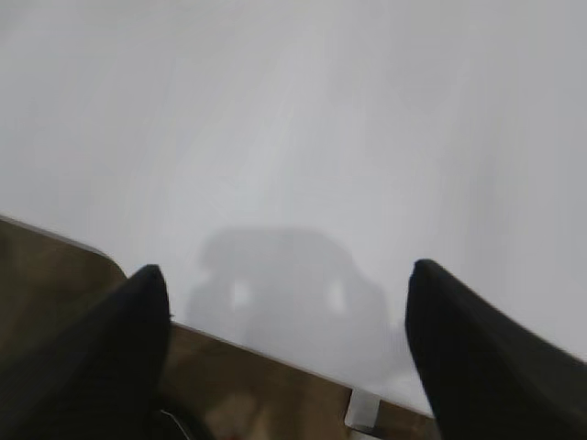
Pixel (526, 412) is how far from the camera?
[A] 18 millimeters [B] 67 millimeters [C] 129 millimeters [D] 34 millimeters
Answer: [B]
Need to know the nearer one: pixel (469, 295) or pixel (319, 350).
[A] pixel (469, 295) [B] pixel (319, 350)
Answer: [A]
Using depth, how far is pixel (469, 295) from pixel (480, 346), in mm?
Answer: 19 millimeters
How far into the scene is pixel (516, 398), counting from the camera?
[A] 36 millimeters [B] 69 millimeters
Answer: [B]
Pixel (48, 415): more than 140 millimeters from the lens or not?
[A] Yes [B] No
Answer: [B]
Quick sanity check: pixel (553, 369) more than 100 millimeters out from the camera?
[A] No [B] Yes
Answer: [A]
How far away does pixel (480, 346) sit from the point where this was shot?
[A] 55 millimeters [B] 37 millimeters [C] 82 millimeters [D] 25 millimeters
Answer: [C]
